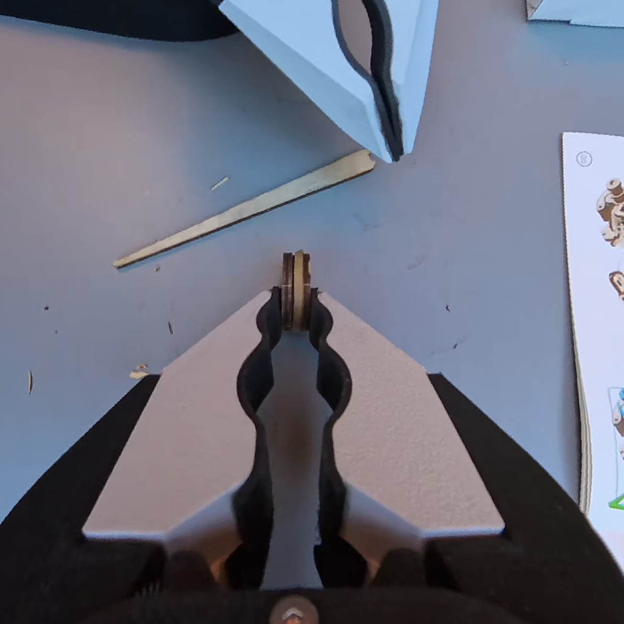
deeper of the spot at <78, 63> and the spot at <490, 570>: spot at <78, 63>
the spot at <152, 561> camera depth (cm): 6
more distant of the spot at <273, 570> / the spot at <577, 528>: spot at <273, 570>
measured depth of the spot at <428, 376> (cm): 9
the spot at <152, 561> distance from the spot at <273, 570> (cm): 10
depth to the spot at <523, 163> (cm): 18
